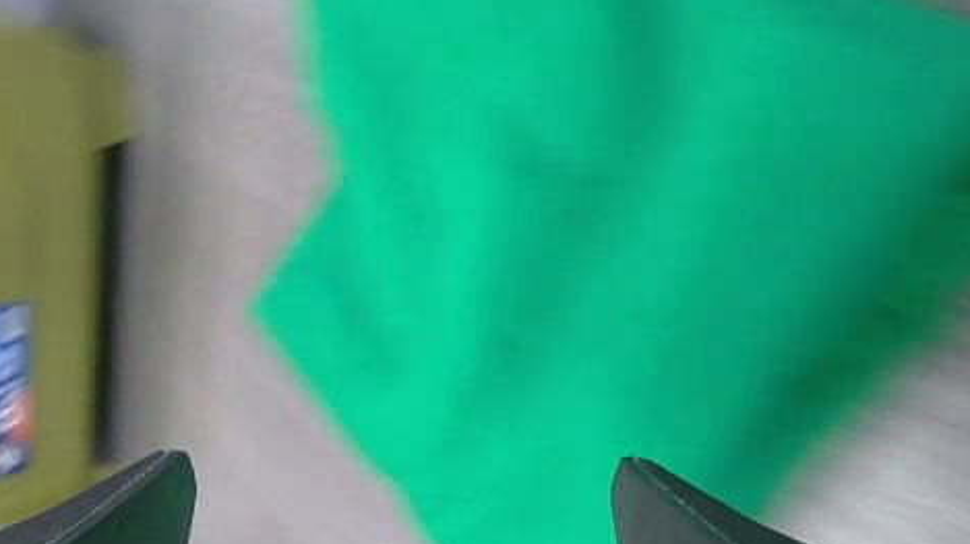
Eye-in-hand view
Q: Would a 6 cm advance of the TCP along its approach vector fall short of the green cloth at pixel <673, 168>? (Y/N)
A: Y
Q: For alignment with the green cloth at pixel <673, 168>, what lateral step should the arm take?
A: Best guess: 6.6 cm to the right.
